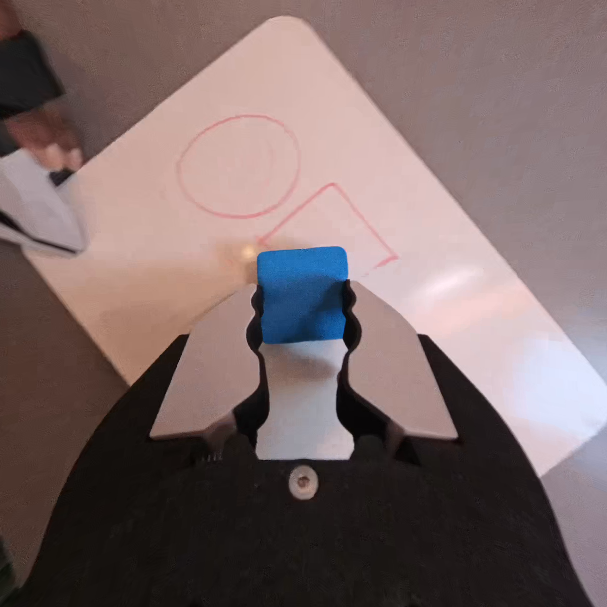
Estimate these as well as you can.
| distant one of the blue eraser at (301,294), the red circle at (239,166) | The red circle. |
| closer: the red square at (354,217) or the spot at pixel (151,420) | The spot at pixel (151,420). |
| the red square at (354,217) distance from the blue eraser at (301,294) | 2.5 inches. |
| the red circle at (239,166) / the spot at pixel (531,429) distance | 9.5 inches. |
